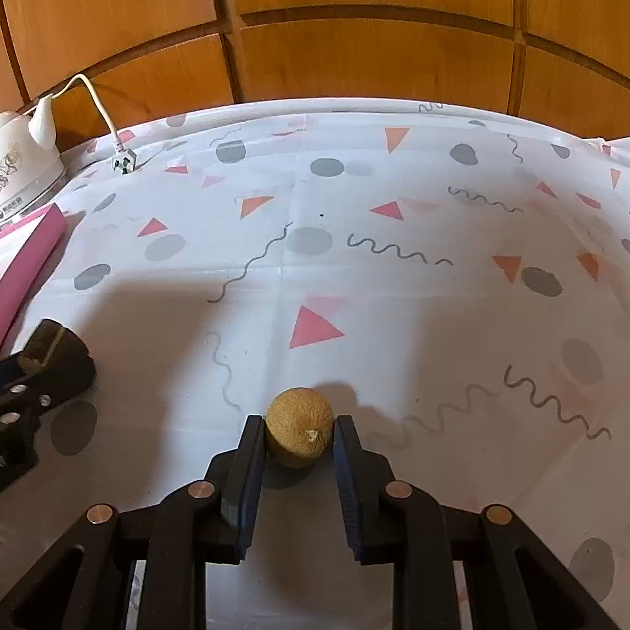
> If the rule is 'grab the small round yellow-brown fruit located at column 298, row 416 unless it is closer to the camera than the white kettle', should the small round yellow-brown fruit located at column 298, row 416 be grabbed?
no
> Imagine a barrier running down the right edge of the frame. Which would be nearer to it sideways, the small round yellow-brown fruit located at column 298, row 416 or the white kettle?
the small round yellow-brown fruit
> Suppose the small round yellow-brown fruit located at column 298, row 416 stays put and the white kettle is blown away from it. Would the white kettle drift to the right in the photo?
no
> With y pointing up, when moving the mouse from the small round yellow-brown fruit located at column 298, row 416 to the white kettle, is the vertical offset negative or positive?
positive
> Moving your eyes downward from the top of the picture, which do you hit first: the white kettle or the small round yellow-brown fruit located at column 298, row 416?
the white kettle
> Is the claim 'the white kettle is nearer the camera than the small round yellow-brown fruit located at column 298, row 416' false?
yes
